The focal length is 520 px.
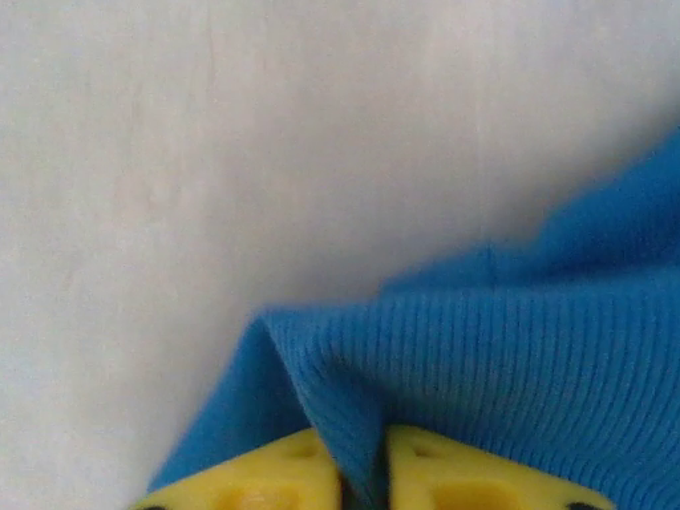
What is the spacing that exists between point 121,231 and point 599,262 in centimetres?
9.1

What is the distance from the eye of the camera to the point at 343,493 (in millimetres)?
75

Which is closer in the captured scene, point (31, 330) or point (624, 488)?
point (624, 488)

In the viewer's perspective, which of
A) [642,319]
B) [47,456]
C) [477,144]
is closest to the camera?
[642,319]

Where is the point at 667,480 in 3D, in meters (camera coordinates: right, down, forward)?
(0.057, 0.039, 0.087)

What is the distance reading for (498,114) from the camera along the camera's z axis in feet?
0.312

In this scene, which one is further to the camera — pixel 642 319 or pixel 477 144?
pixel 477 144

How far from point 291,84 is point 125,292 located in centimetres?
5.4

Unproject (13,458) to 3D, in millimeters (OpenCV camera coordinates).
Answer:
(-76, 48, 124)

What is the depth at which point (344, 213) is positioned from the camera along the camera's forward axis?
10.2cm

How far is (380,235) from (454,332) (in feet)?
0.111

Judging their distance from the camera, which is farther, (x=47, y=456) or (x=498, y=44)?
(x=47, y=456)

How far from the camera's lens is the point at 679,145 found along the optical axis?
9.1 centimetres

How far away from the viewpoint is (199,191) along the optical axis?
0.327 ft

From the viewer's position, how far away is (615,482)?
0.294ft

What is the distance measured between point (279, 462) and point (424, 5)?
7.7 cm

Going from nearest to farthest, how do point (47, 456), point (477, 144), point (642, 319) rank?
point (642, 319)
point (477, 144)
point (47, 456)

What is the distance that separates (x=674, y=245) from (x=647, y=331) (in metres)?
0.029

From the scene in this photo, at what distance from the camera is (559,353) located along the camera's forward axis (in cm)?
7.5

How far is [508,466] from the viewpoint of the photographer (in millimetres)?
71

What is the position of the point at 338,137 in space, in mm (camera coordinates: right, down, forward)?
(0, -22, 96)

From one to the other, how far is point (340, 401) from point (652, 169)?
0.227ft

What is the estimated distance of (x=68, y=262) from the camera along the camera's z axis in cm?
10.5
